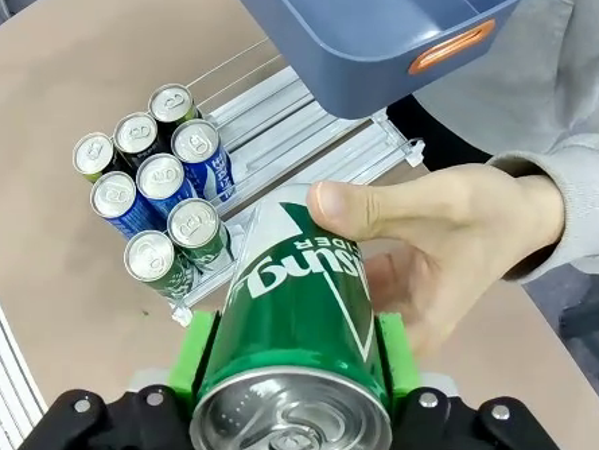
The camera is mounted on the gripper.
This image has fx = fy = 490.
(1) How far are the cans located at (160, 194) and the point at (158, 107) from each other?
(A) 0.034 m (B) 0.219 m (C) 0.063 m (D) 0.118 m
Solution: (D)
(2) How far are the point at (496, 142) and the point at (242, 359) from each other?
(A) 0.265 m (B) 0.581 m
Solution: (B)
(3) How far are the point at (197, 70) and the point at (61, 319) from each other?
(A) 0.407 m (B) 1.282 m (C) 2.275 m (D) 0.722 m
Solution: (A)
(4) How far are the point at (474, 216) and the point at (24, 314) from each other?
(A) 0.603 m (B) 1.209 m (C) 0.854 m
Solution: (A)
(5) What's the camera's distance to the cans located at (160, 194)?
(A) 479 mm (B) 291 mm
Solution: (A)
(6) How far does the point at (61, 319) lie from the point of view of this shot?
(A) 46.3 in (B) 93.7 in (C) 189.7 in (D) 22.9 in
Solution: (D)
